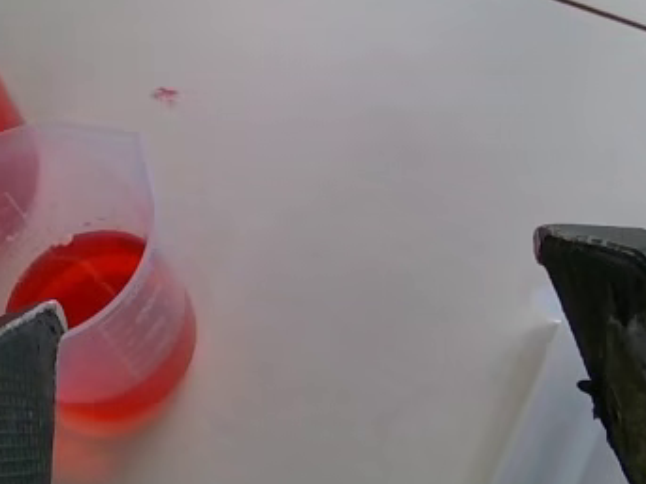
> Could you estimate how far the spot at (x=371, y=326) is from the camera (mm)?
Estimated at 273mm.
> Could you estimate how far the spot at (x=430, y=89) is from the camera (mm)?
Estimated at 326mm.
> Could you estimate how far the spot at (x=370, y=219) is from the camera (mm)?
Estimated at 295mm.
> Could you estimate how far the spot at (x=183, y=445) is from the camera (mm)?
Estimated at 249mm.
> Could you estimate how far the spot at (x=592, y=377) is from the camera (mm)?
Estimated at 96mm.
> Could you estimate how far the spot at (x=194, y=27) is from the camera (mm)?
Estimated at 339mm.
